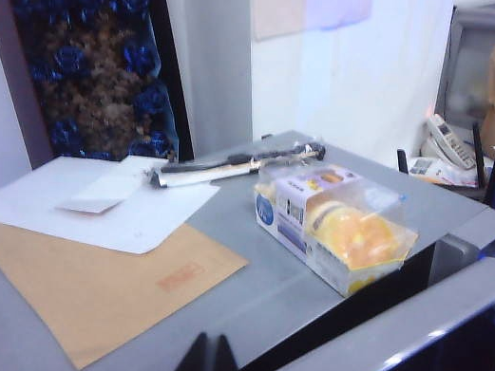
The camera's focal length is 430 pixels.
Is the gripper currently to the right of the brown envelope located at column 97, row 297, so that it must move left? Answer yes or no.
yes
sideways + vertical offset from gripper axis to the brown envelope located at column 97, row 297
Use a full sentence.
The alignment correction needed for the brown envelope located at column 97, row 297 in the tool frame is 10.7 cm left and 15.7 cm down.
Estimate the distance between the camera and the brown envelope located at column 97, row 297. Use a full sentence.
The z-distance from the camera to the brown envelope located at column 97, row 297 is 31.6 cm.
